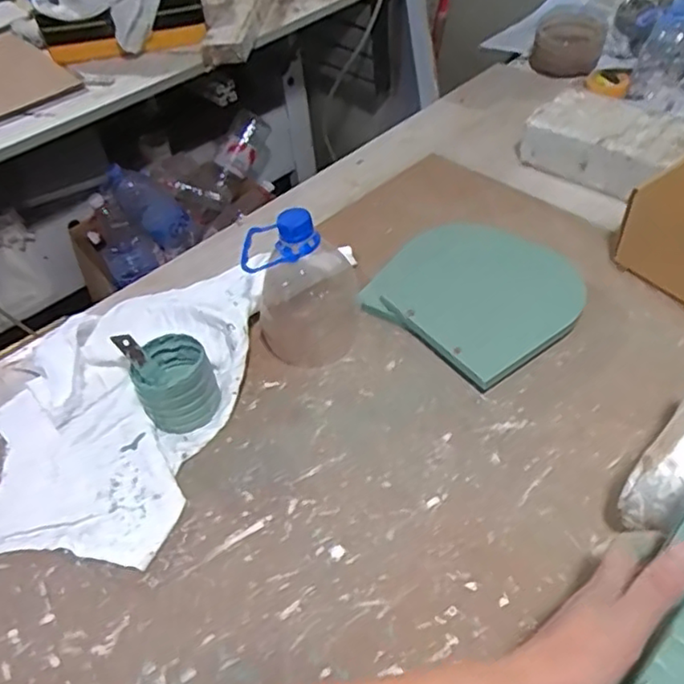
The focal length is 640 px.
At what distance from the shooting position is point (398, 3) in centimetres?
140.7

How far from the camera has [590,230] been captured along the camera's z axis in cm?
68.8

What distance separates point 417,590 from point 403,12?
132.0 centimetres

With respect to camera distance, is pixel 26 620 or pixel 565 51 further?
pixel 565 51

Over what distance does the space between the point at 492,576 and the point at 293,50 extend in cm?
152.4

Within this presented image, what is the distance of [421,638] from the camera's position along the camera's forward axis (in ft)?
1.428

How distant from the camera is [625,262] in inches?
25.63

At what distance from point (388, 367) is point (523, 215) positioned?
10.23 inches

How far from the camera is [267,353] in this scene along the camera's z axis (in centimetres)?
63.3

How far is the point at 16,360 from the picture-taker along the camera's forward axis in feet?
2.207

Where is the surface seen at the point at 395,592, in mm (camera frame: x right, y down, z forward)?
(38, 179, 456)

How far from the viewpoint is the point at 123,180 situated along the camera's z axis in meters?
1.496

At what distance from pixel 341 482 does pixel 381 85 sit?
4.399ft

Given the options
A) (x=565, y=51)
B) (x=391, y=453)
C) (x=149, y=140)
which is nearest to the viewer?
(x=391, y=453)

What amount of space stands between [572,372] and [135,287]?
0.473 meters

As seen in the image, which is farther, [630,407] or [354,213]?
[354,213]

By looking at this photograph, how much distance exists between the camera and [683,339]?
1.933ft

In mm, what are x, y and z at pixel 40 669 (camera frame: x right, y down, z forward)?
(-209, 227, 442)

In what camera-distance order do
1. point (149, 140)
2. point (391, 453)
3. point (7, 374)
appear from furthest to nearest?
point (149, 140)
point (7, 374)
point (391, 453)

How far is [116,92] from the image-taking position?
119.0cm

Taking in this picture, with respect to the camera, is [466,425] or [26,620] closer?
[26,620]

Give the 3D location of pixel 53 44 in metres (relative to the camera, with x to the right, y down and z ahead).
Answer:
(-0.588, -0.606, 1.302)

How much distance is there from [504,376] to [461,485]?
0.116 meters
